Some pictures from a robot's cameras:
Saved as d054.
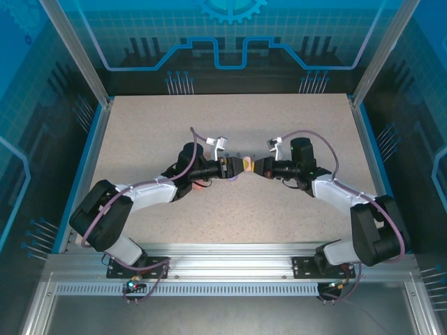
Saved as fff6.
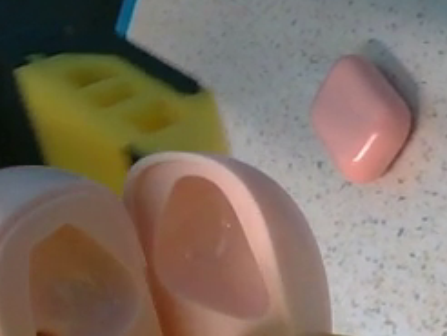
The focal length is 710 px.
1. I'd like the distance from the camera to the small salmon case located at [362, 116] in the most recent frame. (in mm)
It's about 309 mm away.
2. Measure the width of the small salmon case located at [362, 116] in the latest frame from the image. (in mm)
Something like 44 mm.
